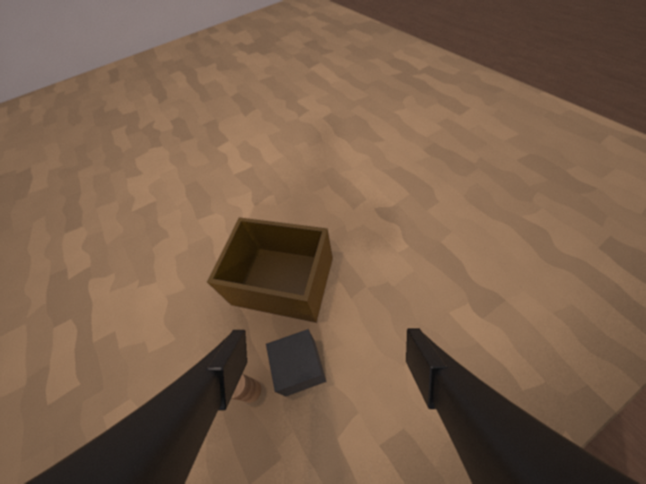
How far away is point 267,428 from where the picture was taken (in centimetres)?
23.0

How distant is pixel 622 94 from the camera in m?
1.549

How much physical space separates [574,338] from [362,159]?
11.63 inches

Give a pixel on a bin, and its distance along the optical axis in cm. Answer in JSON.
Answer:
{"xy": [274, 268], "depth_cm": 30.9}

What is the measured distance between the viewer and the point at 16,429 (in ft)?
0.826

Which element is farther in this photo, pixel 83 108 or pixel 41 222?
pixel 83 108

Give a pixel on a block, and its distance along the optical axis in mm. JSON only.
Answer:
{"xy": [294, 363], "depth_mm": 220}

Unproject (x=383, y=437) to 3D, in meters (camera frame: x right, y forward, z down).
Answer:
(0.046, 0.217, 0.150)

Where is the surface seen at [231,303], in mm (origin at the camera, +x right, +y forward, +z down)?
(-92, 286, 62)

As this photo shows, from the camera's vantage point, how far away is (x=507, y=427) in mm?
77

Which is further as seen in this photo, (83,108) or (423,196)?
(83,108)

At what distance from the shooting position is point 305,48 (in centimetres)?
60.3

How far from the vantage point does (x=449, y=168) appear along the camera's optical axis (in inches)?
14.34

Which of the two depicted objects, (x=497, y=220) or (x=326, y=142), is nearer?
(x=497, y=220)

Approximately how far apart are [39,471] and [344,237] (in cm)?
33.5

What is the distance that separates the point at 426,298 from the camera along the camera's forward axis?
0.273 m

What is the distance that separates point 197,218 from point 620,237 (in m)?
0.469

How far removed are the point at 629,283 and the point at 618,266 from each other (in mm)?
18

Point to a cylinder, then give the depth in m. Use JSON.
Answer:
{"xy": [247, 389], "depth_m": 0.216}

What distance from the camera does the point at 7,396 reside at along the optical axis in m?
0.269
